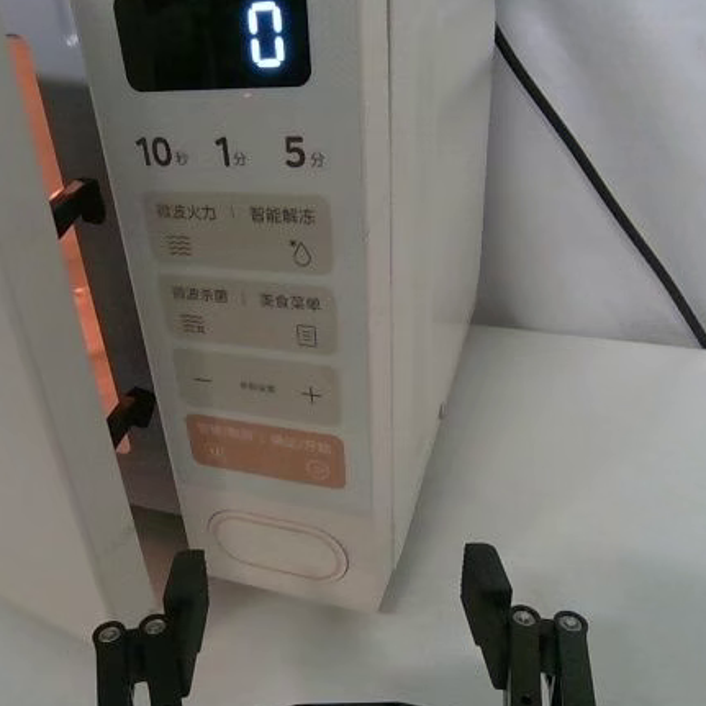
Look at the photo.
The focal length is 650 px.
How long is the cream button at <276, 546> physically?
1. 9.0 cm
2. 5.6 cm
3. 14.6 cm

2. 5.6 cm

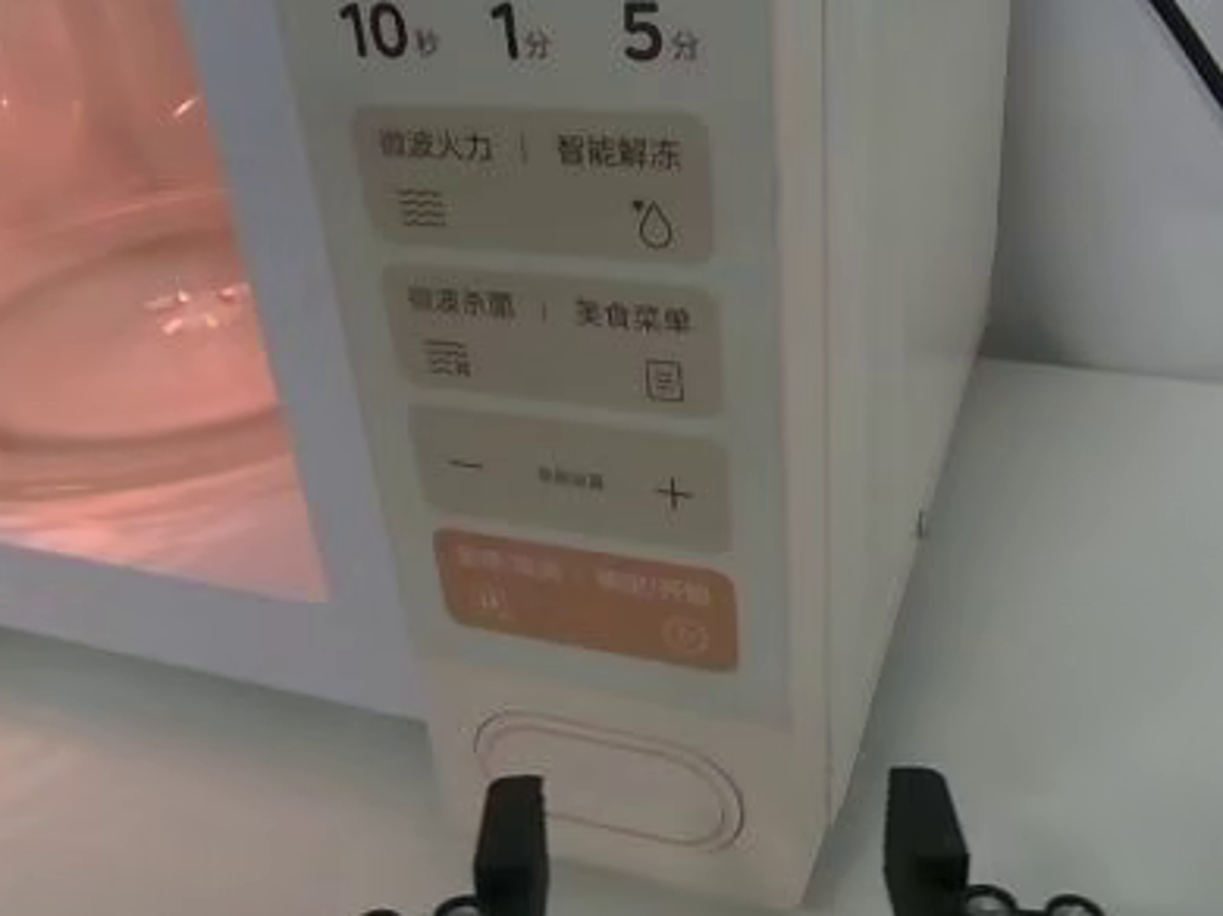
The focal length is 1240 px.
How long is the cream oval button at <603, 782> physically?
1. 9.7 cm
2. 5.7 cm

2. 5.7 cm

